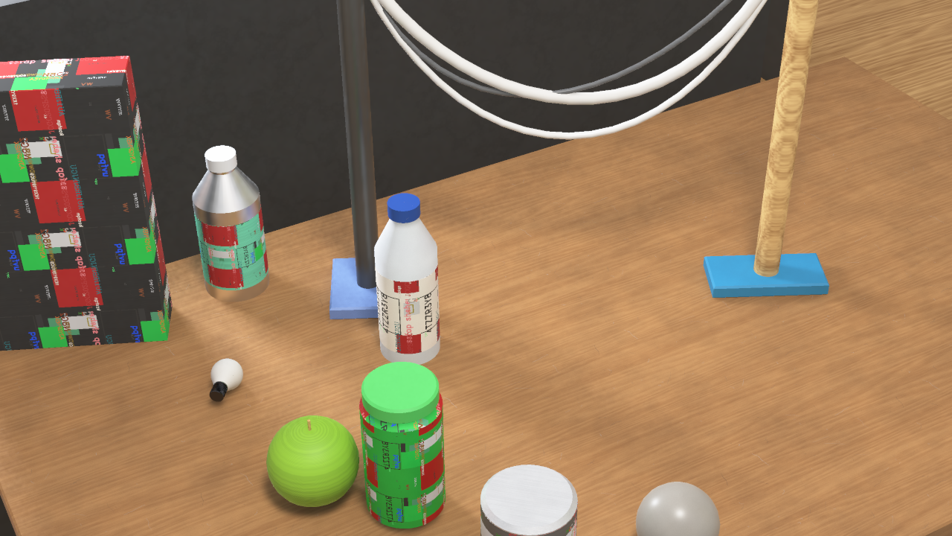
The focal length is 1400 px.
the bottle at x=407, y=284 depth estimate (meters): 1.30
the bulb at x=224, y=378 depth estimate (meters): 1.31
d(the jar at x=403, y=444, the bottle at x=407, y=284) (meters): 0.22
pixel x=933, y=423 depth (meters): 1.29
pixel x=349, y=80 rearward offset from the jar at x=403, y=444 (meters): 0.17
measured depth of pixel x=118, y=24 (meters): 1.51
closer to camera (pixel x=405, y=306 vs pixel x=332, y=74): pixel x=405, y=306
